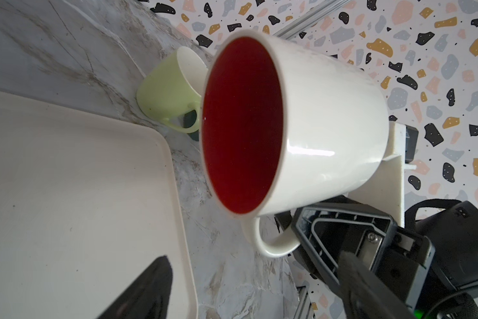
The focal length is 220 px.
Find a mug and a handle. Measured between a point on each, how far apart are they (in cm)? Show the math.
Mug: pixel (169, 92), depth ≈ 31.0 cm
Handle: pixel (285, 243), depth ≈ 13.6 cm
Difference across the image ≈ 19.1 cm
Depth difference = 31.0 - 13.6 = 17.4 cm
Straight-line distance = √(difference across the image² + depth difference²) = √(19.1² + 17.4²) = 25.8 cm
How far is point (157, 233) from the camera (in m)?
0.289
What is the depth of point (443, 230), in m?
0.196
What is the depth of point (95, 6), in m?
0.333
